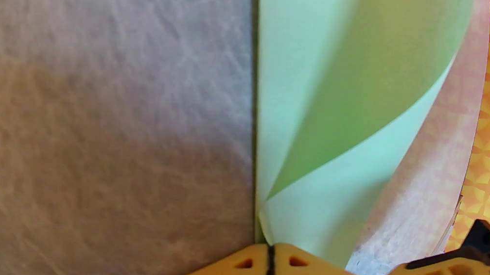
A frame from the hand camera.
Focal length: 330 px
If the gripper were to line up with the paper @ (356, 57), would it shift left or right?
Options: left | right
right

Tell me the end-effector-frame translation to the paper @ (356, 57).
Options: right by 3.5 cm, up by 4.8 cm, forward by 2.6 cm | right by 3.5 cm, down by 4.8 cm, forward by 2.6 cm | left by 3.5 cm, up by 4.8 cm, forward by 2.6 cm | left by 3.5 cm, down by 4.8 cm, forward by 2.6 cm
right by 3.5 cm, up by 4.8 cm, forward by 2.6 cm

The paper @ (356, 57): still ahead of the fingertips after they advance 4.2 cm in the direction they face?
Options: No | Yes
No

